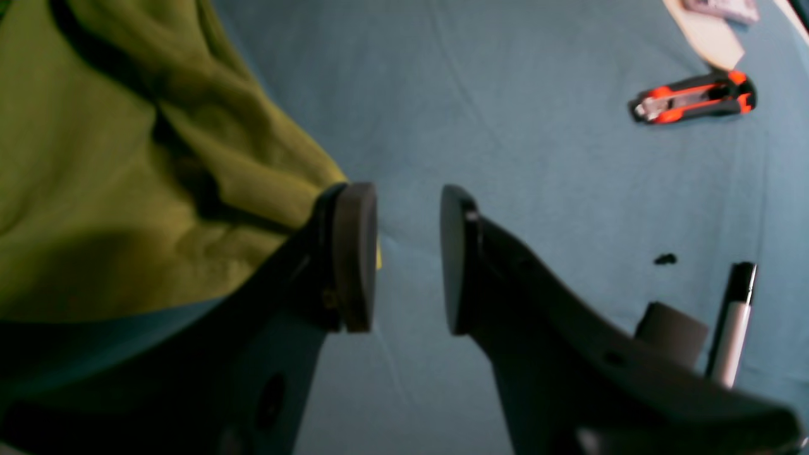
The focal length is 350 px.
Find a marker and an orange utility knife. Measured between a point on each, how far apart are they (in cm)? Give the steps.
Marker: at (733, 323), depth ≈ 30.0 cm
Orange utility knife: at (694, 102), depth ≈ 30.7 cm
Offset across the image ≈ 19.9 cm
Depth offset = 30.7 - 30.0 = 0.7 cm
Straight-line distance = √(offset across the image² + depth offset²) = √(19.9² + 0.7²) = 19.9 cm
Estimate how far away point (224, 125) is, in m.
0.169
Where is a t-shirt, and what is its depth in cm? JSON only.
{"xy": [95, 189], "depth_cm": 15.4}
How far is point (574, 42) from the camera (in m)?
0.280
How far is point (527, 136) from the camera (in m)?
0.258
